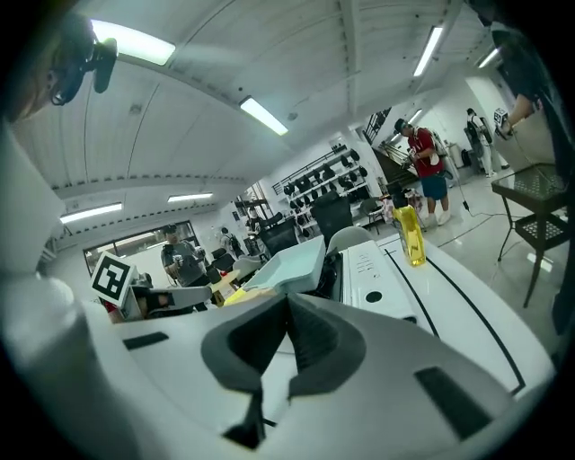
Operator: Please tell me the depth of pixel (x=213, y=165) as seen from the camera. [feet] Return JSON.
Robot: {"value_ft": 8.6}
Operator: distance pixel (x=213, y=165) and pixel (x=204, y=134)
[feet] Return JSON.
Robot: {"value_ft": 3.3}
Operator: What is the depth separation between pixel (x=204, y=134) and pixel (x=325, y=127), the farther of the two, in feet? Return JSON.
Robot: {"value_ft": 4.3}
Operator: How far is pixel (x=308, y=139) from pixel (x=377, y=287), in feet? Return JSON.
Robot: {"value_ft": 13.2}
